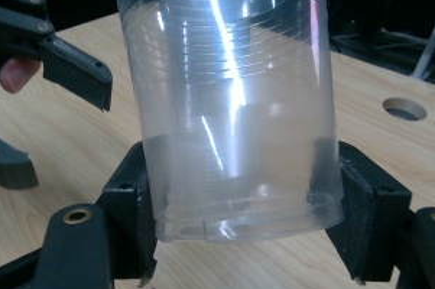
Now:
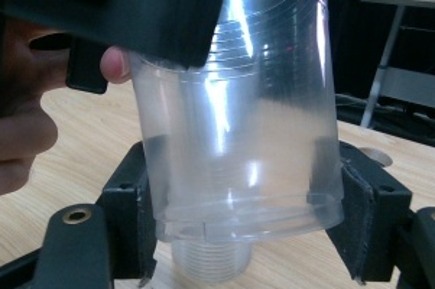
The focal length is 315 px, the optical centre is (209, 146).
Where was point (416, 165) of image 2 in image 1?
out of view
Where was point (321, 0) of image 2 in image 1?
moved
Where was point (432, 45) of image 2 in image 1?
out of view
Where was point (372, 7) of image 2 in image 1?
out of view
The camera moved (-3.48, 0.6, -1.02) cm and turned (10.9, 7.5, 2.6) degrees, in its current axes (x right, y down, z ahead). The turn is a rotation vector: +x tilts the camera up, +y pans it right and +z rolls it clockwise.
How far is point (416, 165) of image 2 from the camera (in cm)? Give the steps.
Match in image 1: out of view, so can't triangulate
Estimated depth ≈ 41.4 cm
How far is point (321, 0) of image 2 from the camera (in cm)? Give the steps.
Match in image 1: it moved, so can't triangulate
Estimated depth ≈ 8.0 cm
